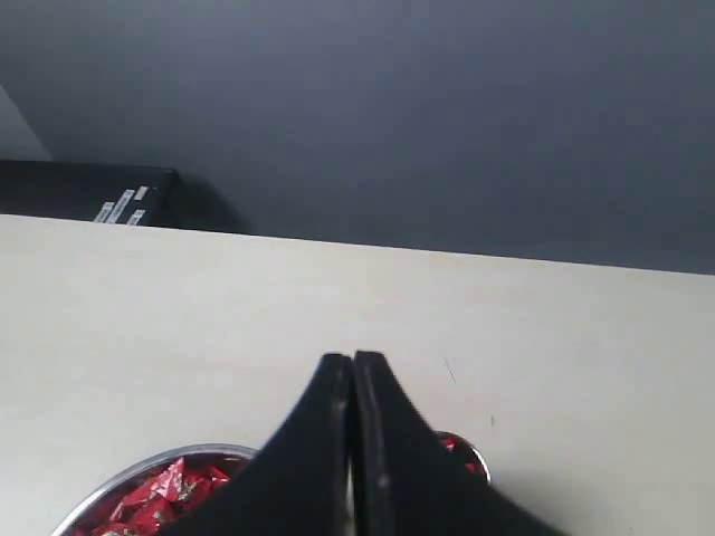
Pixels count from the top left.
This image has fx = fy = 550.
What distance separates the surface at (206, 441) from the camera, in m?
0.47
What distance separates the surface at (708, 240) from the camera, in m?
0.81
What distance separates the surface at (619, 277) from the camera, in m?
0.53
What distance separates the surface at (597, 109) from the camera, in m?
0.69
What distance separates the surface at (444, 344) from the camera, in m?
0.51
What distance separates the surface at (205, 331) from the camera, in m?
0.55
